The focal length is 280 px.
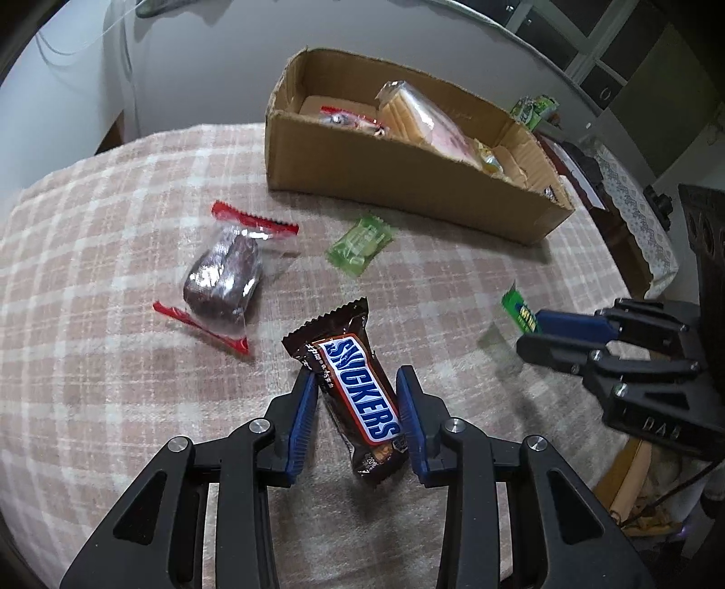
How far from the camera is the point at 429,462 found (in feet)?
0.223

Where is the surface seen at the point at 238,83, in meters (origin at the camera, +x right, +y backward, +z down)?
(-0.265, -0.438, -0.486)

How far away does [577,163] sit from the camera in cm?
64.4

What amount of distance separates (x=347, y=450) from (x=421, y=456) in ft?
0.215

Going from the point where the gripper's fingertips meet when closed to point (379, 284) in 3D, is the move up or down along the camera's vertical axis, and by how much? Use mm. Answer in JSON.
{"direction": "up", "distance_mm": 45}

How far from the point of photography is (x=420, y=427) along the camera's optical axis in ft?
0.261

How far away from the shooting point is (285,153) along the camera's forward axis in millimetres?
147

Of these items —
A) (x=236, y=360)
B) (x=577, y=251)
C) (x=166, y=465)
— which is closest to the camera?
(x=166, y=465)

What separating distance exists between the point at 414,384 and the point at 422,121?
17.7cm

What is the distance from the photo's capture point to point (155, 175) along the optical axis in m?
0.158

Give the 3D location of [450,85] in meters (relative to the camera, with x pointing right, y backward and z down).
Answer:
(0.102, -0.227, -0.237)

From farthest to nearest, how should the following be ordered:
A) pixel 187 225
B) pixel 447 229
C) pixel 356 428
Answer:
pixel 447 229
pixel 187 225
pixel 356 428

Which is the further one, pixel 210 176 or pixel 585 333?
pixel 210 176

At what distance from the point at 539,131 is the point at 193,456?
1.019 metres

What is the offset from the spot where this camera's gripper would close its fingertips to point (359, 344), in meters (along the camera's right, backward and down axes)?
(0.001, 0.012, -0.016)

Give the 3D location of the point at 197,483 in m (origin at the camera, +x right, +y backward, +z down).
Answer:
(-0.048, -0.060, 0.055)

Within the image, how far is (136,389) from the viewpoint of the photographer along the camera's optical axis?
0.106 meters

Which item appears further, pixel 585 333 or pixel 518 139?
pixel 518 139

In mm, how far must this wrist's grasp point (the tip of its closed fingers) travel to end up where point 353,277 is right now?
62

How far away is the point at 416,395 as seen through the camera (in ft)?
0.316

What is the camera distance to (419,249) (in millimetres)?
191

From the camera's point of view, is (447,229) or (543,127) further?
(543,127)

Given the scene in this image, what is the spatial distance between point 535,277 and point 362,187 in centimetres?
17.6

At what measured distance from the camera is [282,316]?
5.75 inches

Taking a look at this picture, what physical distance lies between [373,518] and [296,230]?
0.527 feet

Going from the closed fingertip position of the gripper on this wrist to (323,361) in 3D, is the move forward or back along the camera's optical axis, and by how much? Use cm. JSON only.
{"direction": "back", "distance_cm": 1.8}

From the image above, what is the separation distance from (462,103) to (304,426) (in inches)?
13.38
